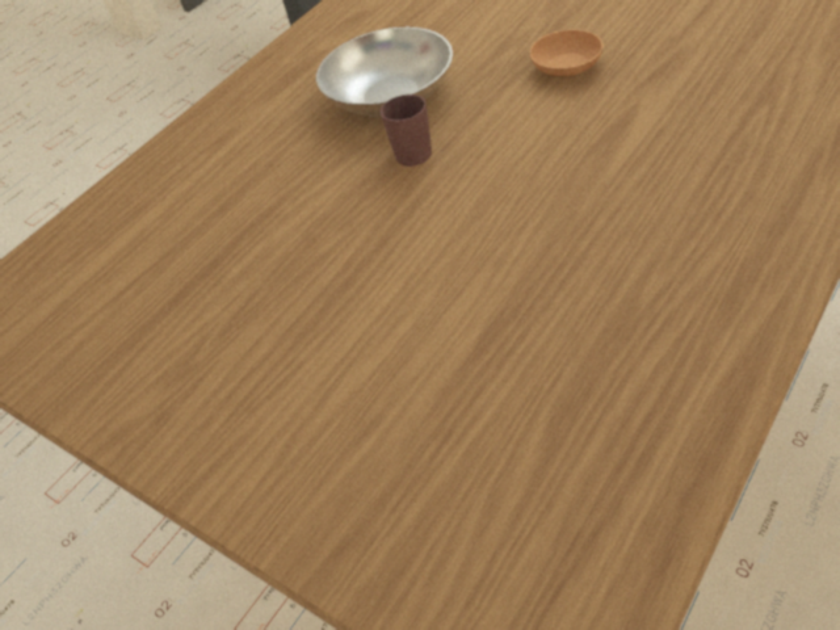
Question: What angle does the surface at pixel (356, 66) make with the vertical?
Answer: 47°

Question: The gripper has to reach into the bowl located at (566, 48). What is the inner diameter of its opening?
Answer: 0.10m

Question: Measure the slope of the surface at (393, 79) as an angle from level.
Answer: 2°

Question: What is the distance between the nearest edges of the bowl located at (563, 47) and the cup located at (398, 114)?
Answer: 0.19m

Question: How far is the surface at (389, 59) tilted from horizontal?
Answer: 37°

